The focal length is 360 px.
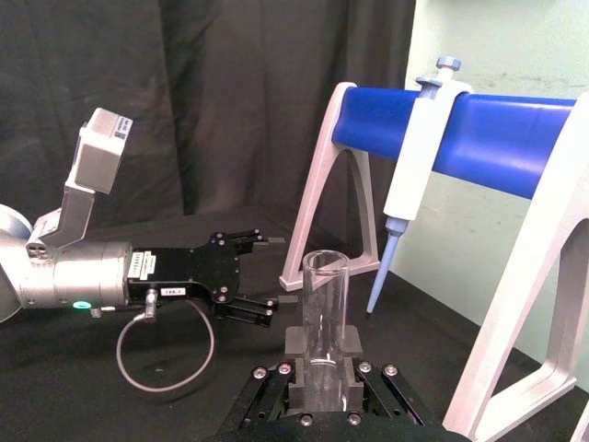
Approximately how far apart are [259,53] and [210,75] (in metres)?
0.11

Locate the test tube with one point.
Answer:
[323, 309]

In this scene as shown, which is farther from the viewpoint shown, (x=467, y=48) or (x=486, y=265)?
(x=486, y=265)

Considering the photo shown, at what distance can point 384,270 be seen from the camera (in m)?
0.34

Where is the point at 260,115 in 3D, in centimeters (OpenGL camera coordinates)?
(-6.9, 22.3, -76.0)

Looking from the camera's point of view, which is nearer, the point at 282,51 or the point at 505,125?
the point at 505,125

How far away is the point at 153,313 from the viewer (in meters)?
0.30

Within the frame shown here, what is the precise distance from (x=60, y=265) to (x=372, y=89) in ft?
1.14

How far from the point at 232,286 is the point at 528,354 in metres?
0.67

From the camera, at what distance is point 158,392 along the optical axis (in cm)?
33.8

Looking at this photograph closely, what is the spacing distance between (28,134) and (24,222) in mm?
352

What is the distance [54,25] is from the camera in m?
0.55

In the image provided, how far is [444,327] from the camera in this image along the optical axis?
441mm

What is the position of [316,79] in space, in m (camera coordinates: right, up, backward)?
(0.047, 0.300, -0.764)

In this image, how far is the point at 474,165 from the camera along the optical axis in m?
0.29

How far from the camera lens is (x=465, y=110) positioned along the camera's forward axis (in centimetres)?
29.7

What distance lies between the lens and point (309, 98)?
2.542 feet

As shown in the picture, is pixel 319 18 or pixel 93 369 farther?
pixel 319 18
